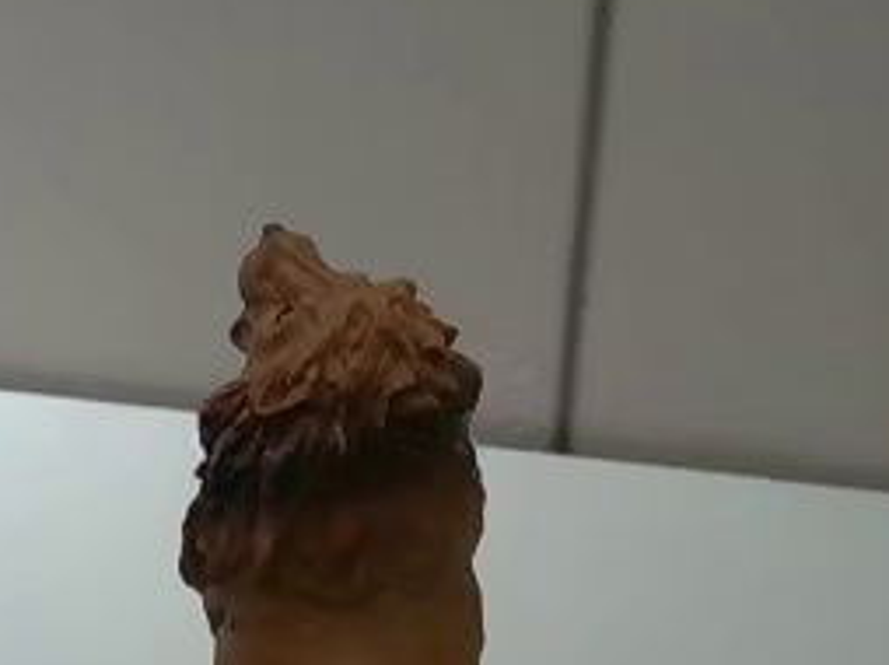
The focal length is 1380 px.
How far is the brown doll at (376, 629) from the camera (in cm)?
15.4
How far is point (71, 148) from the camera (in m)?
0.475
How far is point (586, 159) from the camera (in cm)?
43.3
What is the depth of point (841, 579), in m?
0.431
